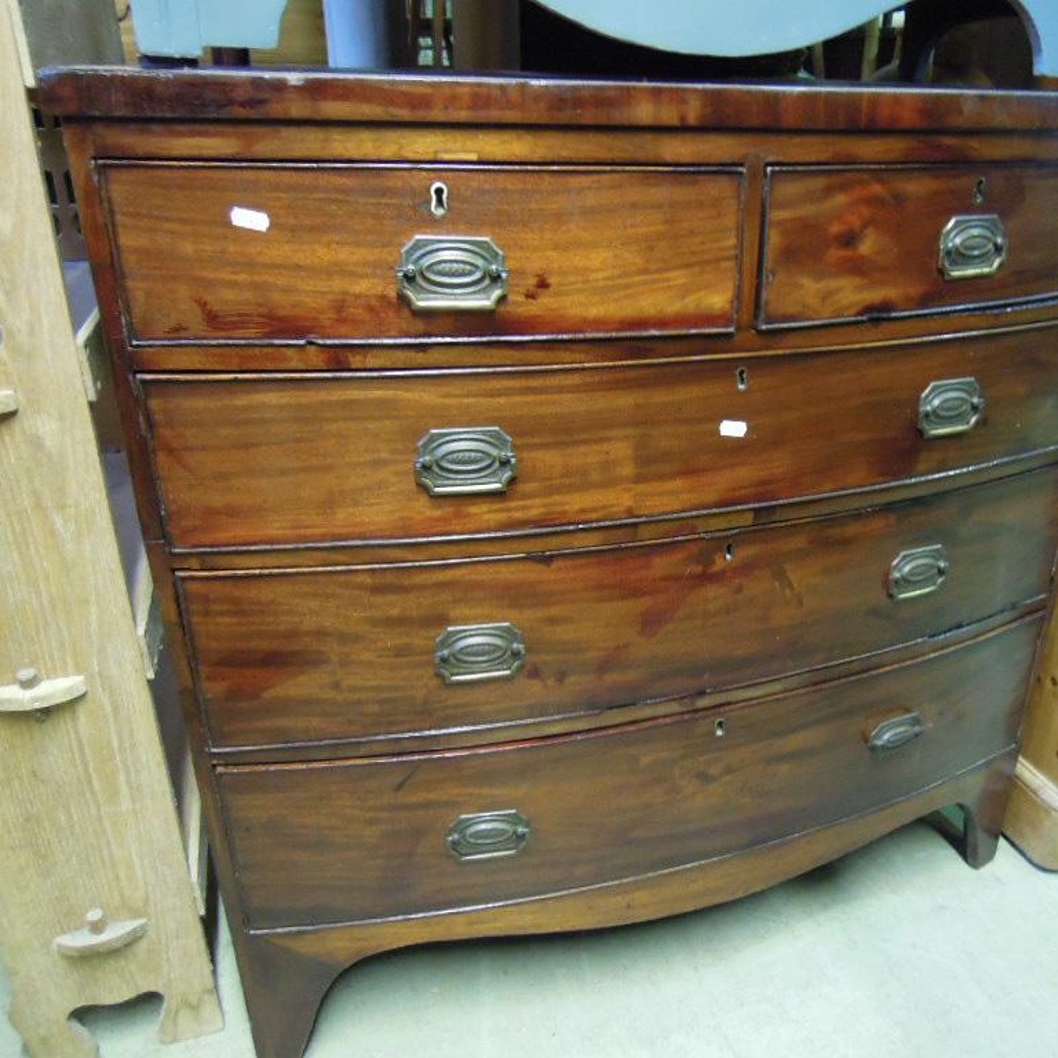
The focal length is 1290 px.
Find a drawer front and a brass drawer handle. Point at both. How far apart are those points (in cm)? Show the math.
Drawer front: at (593, 437), depth ≈ 120.2 cm
Brass drawer handle: at (452, 274), depth ≈ 110.6 cm
Offset across the image ≈ 17.8 cm
Depth offset = 120.2 - 110.6 = 9.6 cm
Distance = √(offset across the image² + depth offset²) = √(17.8² + 9.6²) = 20.2 cm
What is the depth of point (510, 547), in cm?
122.0
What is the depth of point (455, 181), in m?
1.084
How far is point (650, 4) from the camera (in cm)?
115.0
